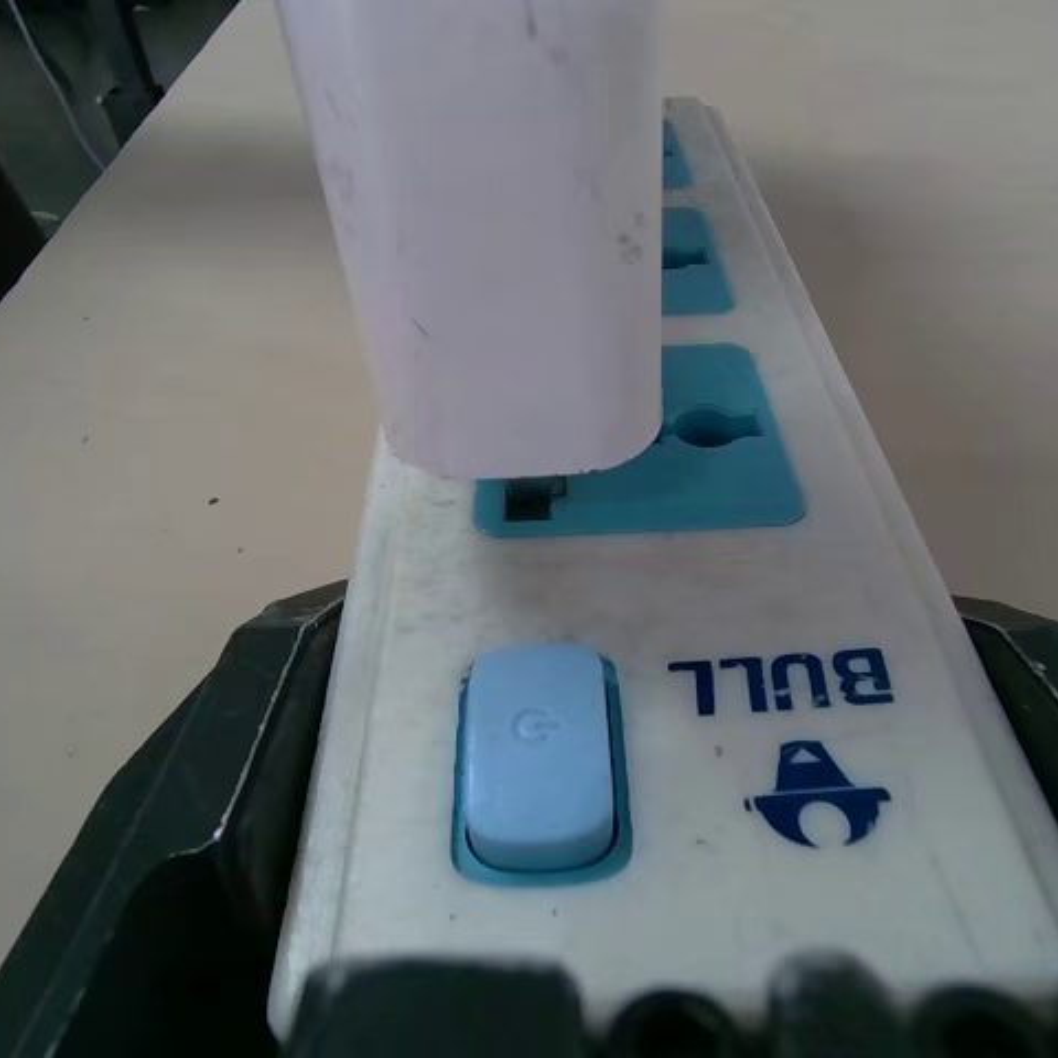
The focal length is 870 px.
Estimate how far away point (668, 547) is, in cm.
7.9
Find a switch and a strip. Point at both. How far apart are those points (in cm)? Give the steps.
Switch: pixel (536, 757), depth ≈ 6.5 cm
Strip: pixel (783, 642), depth ≈ 7.2 cm
Gap across the image ≈ 2.2 cm
Depth gap = 7.2 - 6.5 = 0.7 cm
Straight-line distance = sqrt(gap across the image^2 + depth gap^2) = sqrt(2.2^2 + 0.7^2) = 2.3 cm
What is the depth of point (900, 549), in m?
0.08
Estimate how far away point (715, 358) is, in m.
0.10
